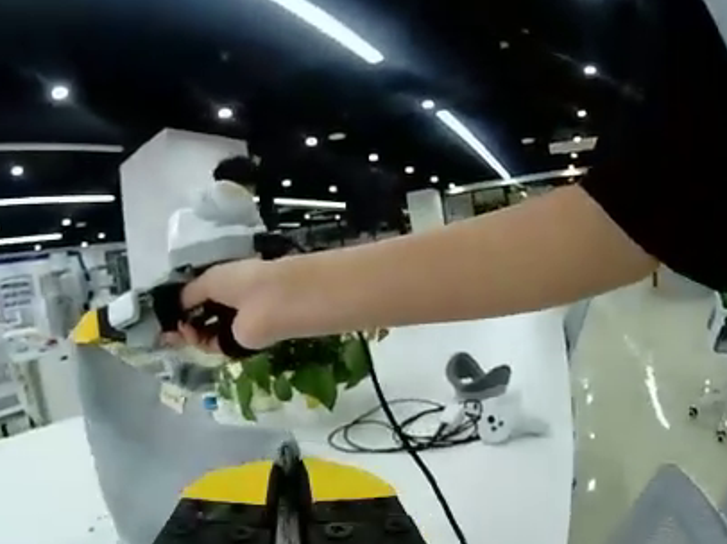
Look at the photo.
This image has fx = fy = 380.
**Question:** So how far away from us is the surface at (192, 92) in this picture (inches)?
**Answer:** That's 121.2 in.

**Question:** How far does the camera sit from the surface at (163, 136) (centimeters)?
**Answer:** 330.5 cm or so.

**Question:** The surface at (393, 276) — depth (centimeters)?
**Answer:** About 22.0 cm from the camera.

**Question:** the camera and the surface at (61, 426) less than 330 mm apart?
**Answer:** nope

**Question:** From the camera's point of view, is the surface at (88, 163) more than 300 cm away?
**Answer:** yep

